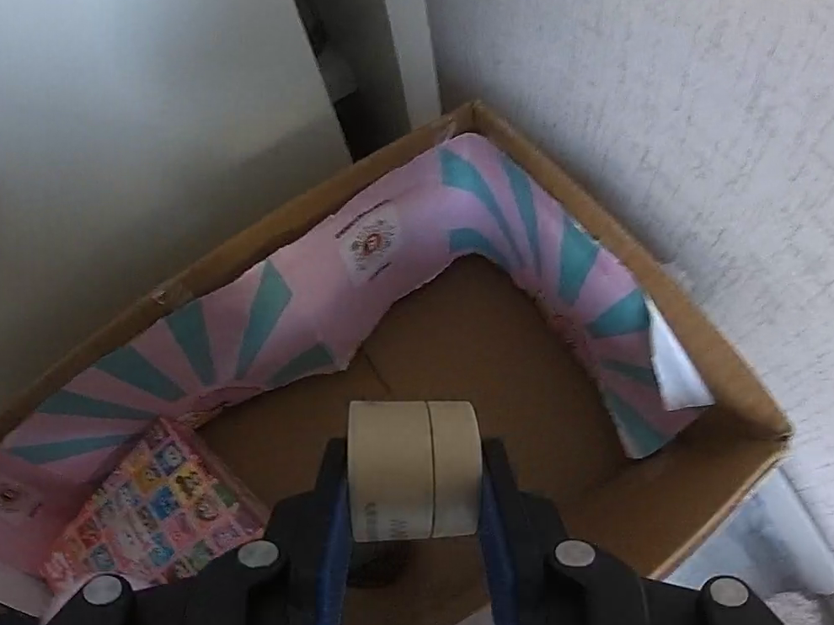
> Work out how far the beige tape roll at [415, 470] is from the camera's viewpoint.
4.1in
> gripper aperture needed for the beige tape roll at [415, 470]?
1.1in
